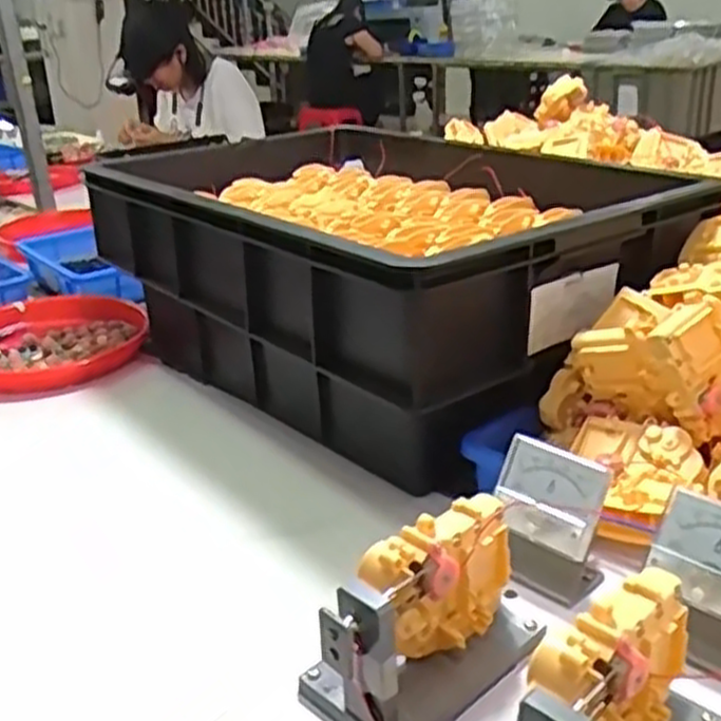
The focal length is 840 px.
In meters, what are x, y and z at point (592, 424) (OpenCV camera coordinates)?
(0.176, 0.049, 0.642)

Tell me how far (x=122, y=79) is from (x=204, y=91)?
0.234 meters

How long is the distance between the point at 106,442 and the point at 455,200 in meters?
0.512

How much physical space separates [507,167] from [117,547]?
69.2cm

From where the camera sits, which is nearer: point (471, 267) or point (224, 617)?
point (471, 267)

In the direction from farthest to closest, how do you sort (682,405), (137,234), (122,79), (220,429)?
(122,79) > (220,429) > (137,234) > (682,405)

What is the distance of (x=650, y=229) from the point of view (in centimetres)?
73.2

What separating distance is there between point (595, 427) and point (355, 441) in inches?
9.61

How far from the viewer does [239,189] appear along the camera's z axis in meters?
1.071

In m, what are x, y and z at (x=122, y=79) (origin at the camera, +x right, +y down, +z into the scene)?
(-0.691, -0.817, 2.446)

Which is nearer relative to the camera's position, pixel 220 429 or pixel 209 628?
pixel 220 429

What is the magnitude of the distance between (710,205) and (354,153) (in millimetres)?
570

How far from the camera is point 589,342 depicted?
0.638 metres

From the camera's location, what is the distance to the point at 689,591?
16.88 inches

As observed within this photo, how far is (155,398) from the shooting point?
1000 millimetres

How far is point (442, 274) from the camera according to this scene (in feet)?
1.943

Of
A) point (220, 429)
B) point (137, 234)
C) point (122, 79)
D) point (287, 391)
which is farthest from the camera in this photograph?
point (122, 79)

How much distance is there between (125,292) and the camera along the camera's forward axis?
1.218 meters

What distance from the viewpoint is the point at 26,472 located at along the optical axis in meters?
1.040

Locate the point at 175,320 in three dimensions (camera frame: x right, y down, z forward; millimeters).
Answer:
(-213, -46, 967)

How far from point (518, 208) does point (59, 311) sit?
25.78 inches

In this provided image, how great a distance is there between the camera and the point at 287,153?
46.59 inches

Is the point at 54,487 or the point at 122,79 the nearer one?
the point at 54,487
